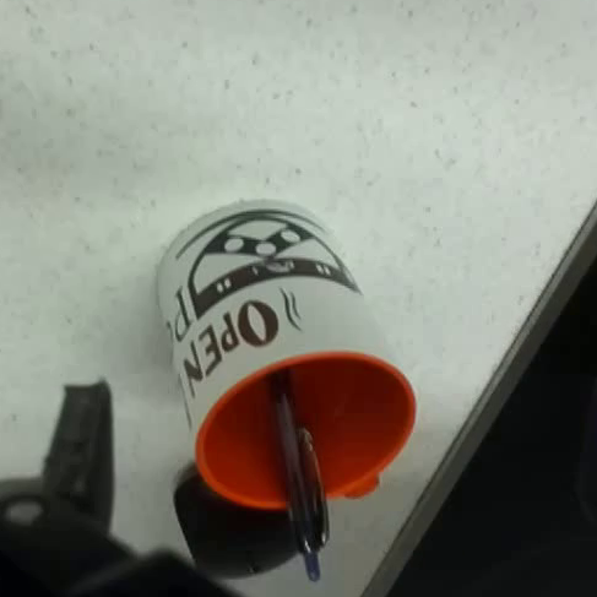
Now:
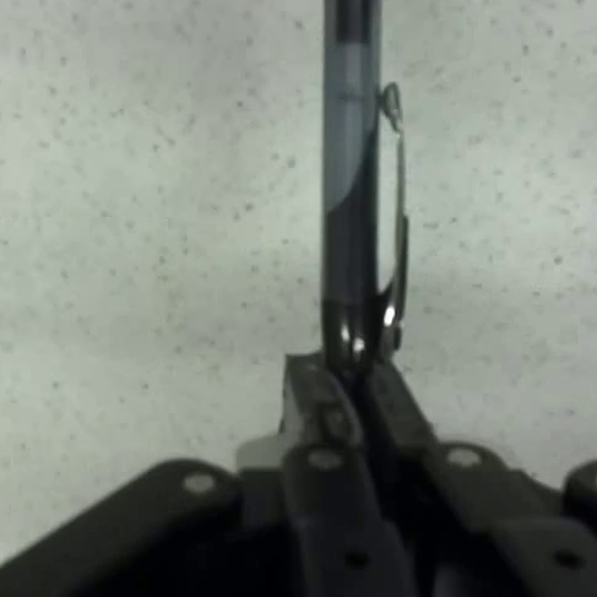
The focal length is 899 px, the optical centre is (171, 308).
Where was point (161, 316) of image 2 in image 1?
out of view
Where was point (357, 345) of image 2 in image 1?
moved
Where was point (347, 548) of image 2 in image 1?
on the gripper
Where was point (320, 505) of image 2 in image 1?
on the gripper
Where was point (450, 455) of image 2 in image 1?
on the gripper
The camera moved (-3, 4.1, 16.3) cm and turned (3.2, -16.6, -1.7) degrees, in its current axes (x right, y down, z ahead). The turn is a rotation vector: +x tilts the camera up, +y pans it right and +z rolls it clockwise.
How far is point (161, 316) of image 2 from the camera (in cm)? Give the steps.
Match in image 1: out of view, so can't triangulate
Depth by eye ≈ 25.7 cm
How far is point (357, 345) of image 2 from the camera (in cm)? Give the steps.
Match in image 1: it moved, so can't triangulate
Depth by eye ≈ 16.2 cm
